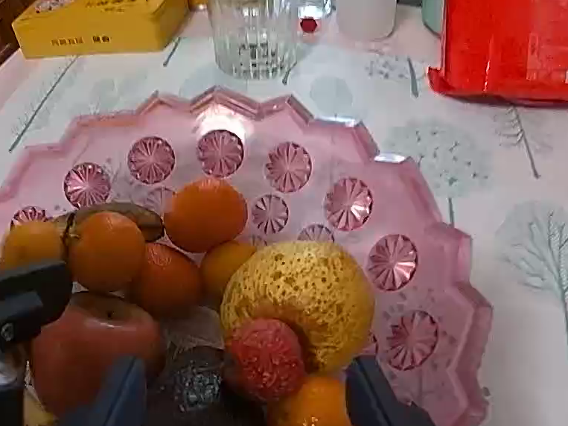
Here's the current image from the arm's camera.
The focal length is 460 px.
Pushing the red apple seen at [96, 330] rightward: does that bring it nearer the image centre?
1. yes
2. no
1. yes
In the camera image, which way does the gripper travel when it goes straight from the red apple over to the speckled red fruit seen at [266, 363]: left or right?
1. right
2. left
1. right
